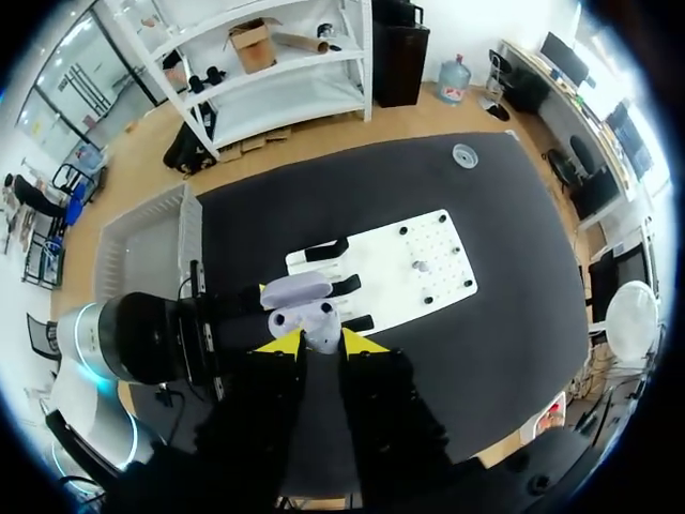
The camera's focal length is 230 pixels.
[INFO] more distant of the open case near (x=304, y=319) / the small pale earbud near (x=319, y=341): the open case
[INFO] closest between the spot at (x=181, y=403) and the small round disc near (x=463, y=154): the spot at (x=181, y=403)
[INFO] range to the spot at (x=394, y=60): 104.8 cm
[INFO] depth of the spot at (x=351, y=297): 34.1 cm
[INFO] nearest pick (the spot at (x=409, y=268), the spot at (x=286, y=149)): the spot at (x=409, y=268)
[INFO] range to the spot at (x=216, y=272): 38.1 cm
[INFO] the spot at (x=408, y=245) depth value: 35.8 cm
